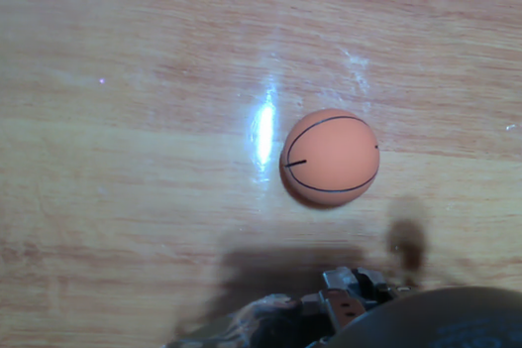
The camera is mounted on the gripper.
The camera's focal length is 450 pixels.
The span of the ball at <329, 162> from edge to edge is 5.7 cm.
